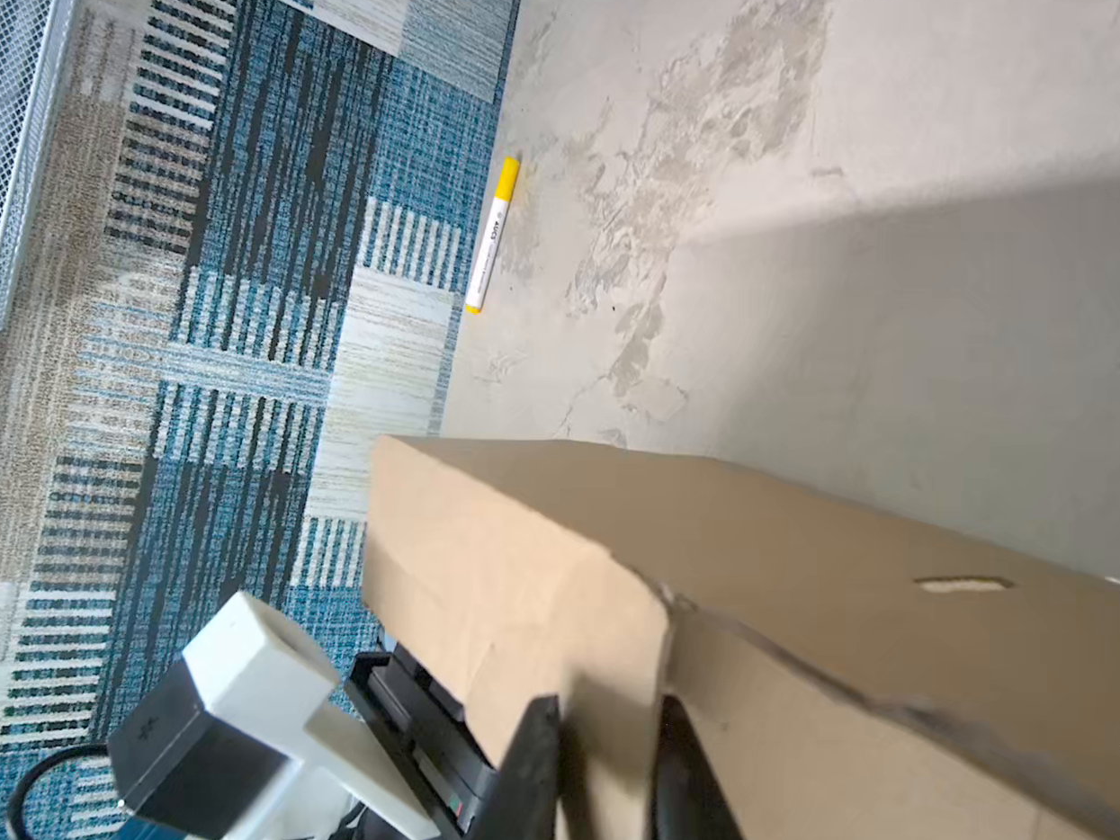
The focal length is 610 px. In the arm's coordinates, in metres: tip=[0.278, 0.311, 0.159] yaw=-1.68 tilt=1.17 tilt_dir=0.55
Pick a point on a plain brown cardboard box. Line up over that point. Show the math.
Plain brown cardboard box: at (984, 796)
Spot straight below the gripper: (1036, 693)
Offset right in the picture ≈ 0.048 m, after correcting for the viewing angle (in raw pixels, the point is left of the landing spot)
Offset up in the picture ≈ -0.002 m
Picture right, in the arm's axes = (cos(yaw), sin(yaw)) = (cos(-1.68), sin(-1.68)) = (-0.109, -0.994)
Picture up, in the arm's axes = (-sin(yaw), cos(yaw)) = (0.994, -0.109)
Move = offset right × picture right + offset up × picture up = 0.048 × (-0.109, -0.994) + (-0.002) × (0.994, -0.109) = (-0.007, -0.047) m
New position = tip + move = (0.278, 0.311) + (-0.007, -0.047) = (0.271, 0.264) m
Length of the move = √((-0.007)² + (-0.047)²) = 0.048 m
Lined up before the move (within 0.02 m)? 0.048 ≥ 0.02, so no
